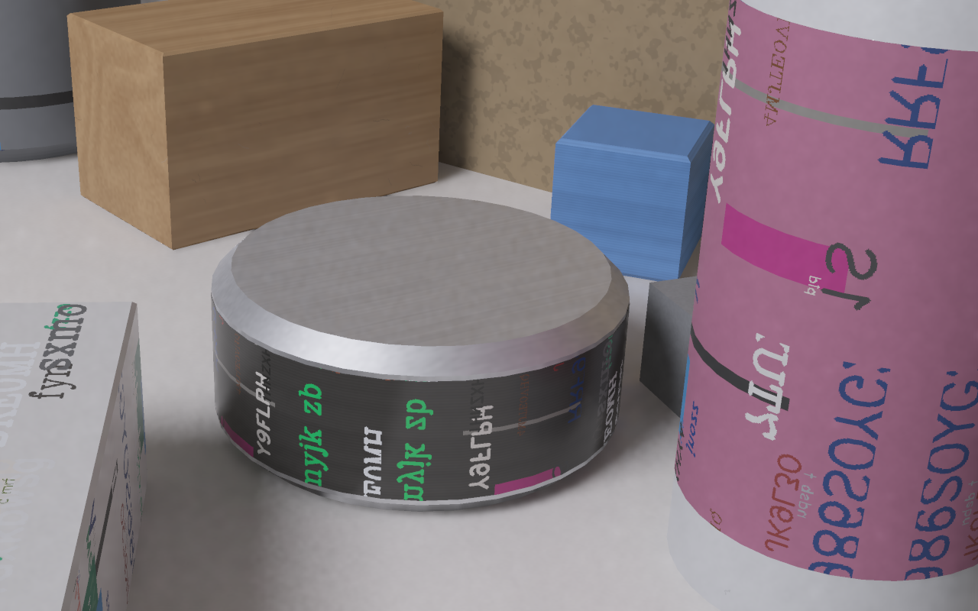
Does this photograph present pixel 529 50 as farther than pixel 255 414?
Yes

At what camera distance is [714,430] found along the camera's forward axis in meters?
0.24

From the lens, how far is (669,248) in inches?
14.58

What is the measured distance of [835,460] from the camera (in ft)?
0.74

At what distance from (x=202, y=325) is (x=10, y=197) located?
104 millimetres

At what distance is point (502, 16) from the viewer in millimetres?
423

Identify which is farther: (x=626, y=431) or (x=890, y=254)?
(x=626, y=431)

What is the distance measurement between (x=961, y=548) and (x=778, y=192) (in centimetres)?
6.8

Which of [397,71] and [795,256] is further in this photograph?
[397,71]

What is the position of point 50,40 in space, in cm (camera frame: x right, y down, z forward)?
(-12.9, -7.8, 42.1)

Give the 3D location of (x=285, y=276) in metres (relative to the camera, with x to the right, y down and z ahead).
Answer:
(-0.040, -0.006, 0.282)

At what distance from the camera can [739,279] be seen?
0.23 meters

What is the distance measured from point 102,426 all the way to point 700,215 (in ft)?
0.71

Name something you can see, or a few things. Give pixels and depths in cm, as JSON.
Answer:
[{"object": "can", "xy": [418, 350], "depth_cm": 25.6}, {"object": "cube", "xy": [635, 187], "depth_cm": 36.7}]

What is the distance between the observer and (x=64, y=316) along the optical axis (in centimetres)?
25.2

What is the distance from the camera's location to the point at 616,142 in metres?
0.37

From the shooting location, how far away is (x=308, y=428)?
264 mm

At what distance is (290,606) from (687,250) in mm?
175
